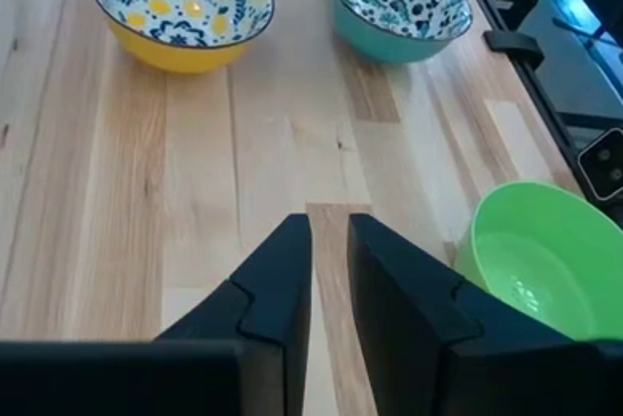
To blur out the green bowl at (548, 255) for privacy, which half of the image should I blur, right or left? Format: JSON
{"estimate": "right"}

Is there more horizontal room between the green bowl at (548, 255) and the left edge of the photo than between it and the right edge? Format: JSON
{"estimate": "yes"}

